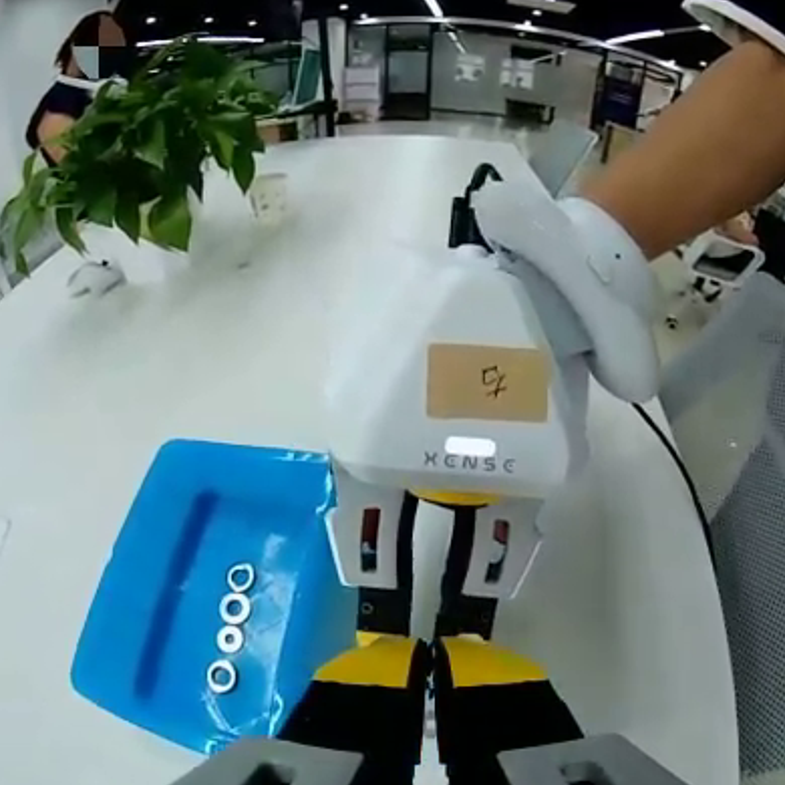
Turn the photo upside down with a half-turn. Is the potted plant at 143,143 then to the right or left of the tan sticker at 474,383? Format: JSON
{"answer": "right"}
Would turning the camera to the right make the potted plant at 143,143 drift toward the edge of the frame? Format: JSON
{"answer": "yes"}
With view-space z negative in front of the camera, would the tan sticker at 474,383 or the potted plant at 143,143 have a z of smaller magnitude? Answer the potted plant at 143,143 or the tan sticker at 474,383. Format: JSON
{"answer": "the tan sticker"}
